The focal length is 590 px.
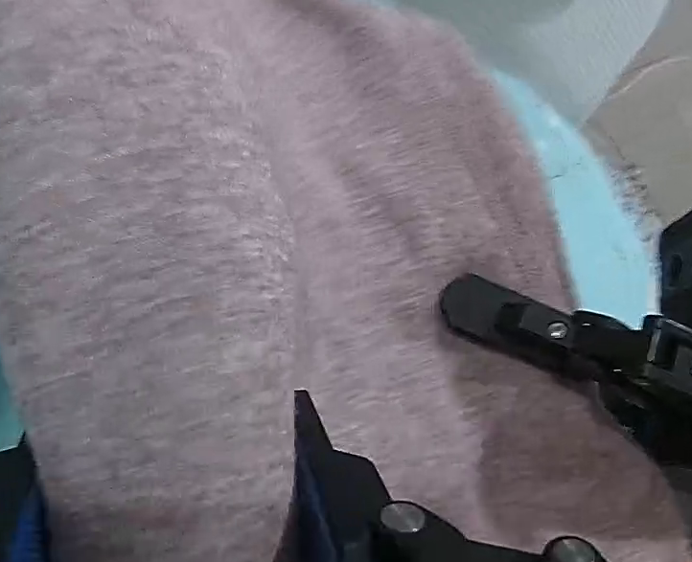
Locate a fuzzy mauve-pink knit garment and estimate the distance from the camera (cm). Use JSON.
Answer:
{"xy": [189, 146], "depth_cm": 9.4}

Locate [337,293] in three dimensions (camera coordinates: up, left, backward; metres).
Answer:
(-0.004, 0.002, -0.177)

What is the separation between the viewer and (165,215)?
3.50 inches

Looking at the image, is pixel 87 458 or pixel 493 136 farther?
pixel 493 136

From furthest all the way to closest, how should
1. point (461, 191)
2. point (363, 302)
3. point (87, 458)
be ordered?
1. point (461, 191)
2. point (363, 302)
3. point (87, 458)

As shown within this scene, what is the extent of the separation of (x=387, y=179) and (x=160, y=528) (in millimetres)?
148

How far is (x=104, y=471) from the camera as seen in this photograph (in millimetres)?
80

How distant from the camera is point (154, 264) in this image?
0.285ft

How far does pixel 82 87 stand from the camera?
0.088m

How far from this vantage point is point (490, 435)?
0.196 meters

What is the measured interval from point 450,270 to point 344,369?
0.188 ft

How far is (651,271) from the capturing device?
68.5 cm

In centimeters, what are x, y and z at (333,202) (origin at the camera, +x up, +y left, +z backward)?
(2.5, 0.4, -18.8)

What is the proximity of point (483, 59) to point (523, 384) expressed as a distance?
41.2 centimetres

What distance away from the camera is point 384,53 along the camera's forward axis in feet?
0.719

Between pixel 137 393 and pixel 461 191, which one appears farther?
pixel 461 191

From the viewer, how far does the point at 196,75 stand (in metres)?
0.100

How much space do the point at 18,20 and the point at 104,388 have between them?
6.8 cm
